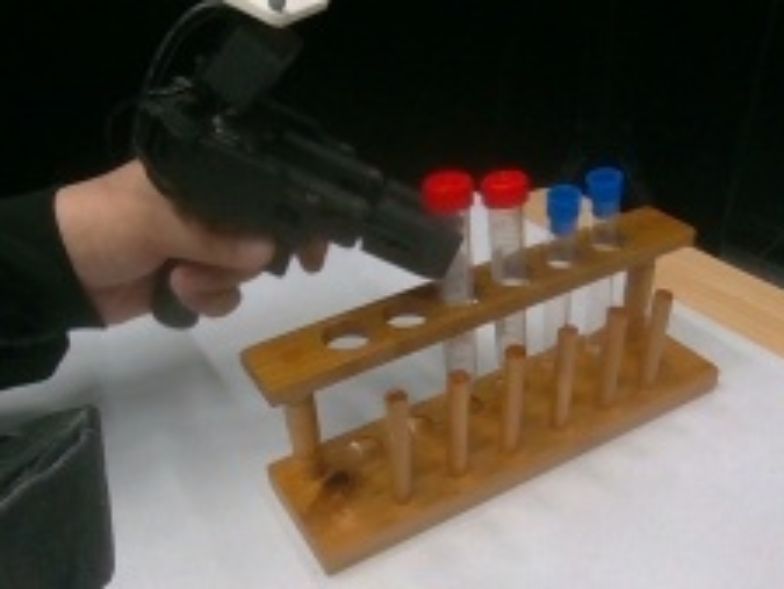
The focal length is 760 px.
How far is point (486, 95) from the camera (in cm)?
146.2
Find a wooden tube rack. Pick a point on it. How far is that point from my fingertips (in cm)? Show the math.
Where the fingertips would meet: at (459, 437), depth ~ 11.2 cm
Wooden tube rack: at (573, 395), depth ~ 39.7 cm
Ahead = object depth - fingertip depth = 39.7 - 11.2 = 28.5 cm
Right of the fingertips ~ 8.2 cm
Down from the fingertips ~ -0.5 cm
Total distance = sqrt(ahead**2 + right**2 + down**2) = sqrt(28.5**2 + 8.2**2 + (-0.5)**2) = 29.7 cm
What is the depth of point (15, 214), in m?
0.327
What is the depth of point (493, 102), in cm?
148.0
